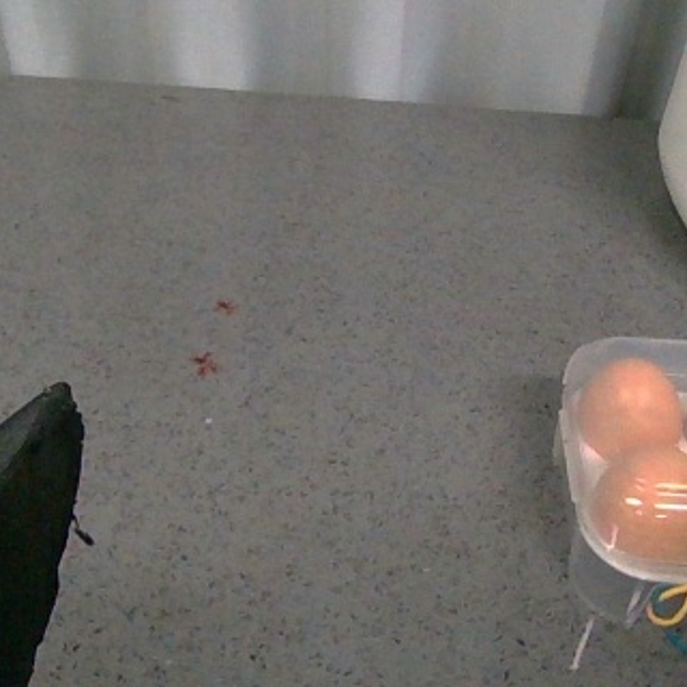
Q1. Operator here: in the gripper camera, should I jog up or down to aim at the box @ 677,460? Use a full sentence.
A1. It has to go down to point at the box @ 677,460.

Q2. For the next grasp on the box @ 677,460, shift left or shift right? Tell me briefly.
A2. That's right.

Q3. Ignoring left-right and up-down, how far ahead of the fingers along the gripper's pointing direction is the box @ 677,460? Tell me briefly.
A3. The box @ 677,460 is 147 mm ahead.

